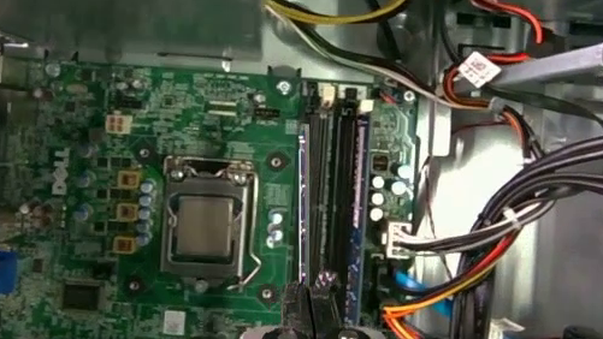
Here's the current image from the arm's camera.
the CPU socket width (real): 1.8 in.
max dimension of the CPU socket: 2.6 in.
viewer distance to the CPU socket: 10.5 in.
